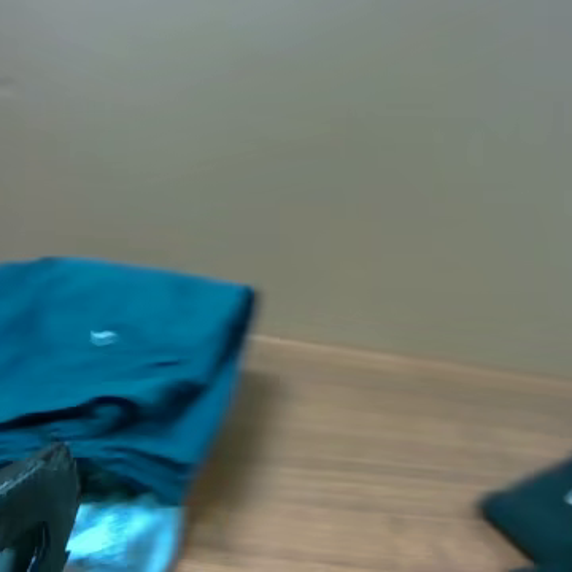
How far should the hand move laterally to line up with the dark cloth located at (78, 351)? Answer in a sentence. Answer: Centering the tool tip on the dark cloth located at (78, 351) calls for a sideways translation of 196 mm left.
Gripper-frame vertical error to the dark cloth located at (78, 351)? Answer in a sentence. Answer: The up/down offset of the dark cloth located at (78, 351) from the tool axis, in the gripper frame, is 149 mm down.
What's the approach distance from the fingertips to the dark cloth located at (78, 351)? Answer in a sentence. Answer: Moving straight along its axis, the tool tip reaches the level of the dark cloth located at (78, 351) after 265 mm.
